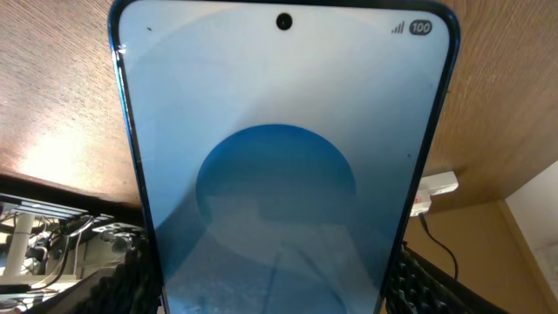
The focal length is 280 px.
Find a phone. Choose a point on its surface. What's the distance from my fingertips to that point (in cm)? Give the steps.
Where the fingertips would meet: at (276, 258), depth ≈ 9.5 cm
Phone: at (283, 92), depth ≈ 6.7 cm
Forward = object depth - fingertip depth = 6.7 - 9.5 = -2.8 cm
Right of the fingertips ≈ 0.2 cm
Down from the fingertips ≈ -4.9 cm
Straight-line distance = √(forward² + right² + down²) = √((-2.8)² + 0.2² + (-4.9)²) = 5.6 cm
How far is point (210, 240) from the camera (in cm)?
8.4
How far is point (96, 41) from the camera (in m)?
0.18
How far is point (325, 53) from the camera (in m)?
0.06
